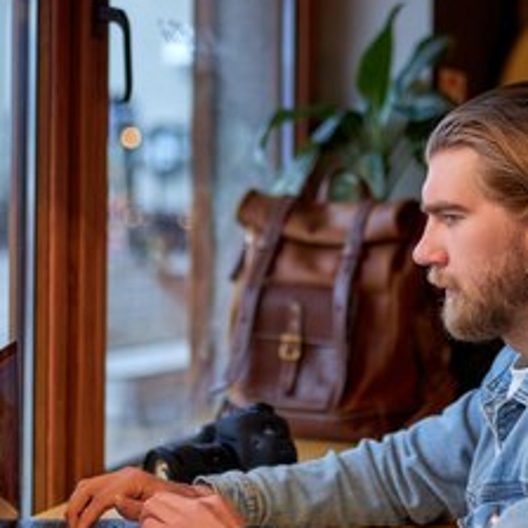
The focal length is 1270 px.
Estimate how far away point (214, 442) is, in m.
2.012
